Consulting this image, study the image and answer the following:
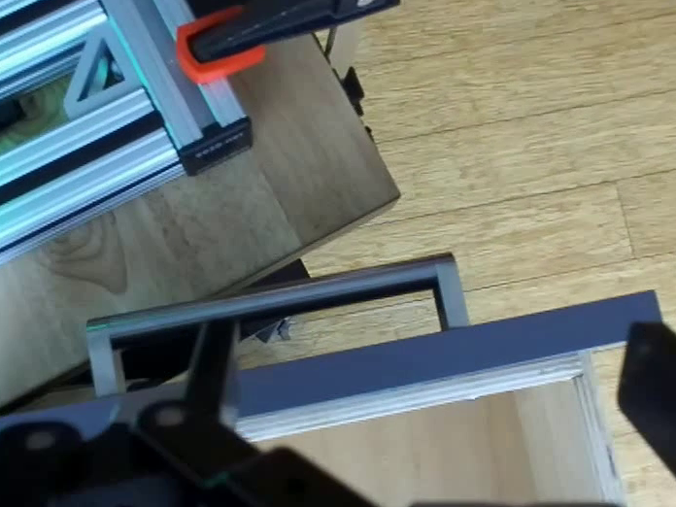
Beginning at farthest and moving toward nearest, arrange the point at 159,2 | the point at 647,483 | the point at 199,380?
the point at 647,483
the point at 159,2
the point at 199,380

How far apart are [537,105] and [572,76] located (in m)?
0.08

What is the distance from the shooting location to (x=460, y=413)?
0.42 meters

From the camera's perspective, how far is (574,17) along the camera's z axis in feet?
4.12

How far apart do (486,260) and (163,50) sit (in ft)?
3.01

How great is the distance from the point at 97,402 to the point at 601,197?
3.594 feet

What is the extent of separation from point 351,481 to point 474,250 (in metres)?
0.82

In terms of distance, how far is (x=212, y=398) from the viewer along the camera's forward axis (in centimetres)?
12.3

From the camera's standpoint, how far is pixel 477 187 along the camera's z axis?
120.2 cm

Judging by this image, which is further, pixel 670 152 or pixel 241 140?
pixel 670 152

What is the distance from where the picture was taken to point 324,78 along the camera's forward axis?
0.38 meters

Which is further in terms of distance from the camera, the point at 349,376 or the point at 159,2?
the point at 159,2

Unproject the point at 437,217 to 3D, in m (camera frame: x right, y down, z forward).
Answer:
(0.162, -0.060, 1.190)

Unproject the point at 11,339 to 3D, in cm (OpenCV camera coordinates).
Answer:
(-16.6, 4.4, 35.1)

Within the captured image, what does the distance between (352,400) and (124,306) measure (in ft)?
0.46

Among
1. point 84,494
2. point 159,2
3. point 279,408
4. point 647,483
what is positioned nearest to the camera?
point 84,494

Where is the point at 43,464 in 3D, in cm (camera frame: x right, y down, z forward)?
(-4.2, 3.0, 9.9)

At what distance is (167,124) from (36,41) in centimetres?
7.6

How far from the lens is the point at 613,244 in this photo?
1212mm

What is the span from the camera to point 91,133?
332 millimetres

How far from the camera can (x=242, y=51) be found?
33.5 centimetres

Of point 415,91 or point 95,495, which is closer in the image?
point 95,495

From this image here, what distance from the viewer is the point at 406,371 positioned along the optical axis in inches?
11.12
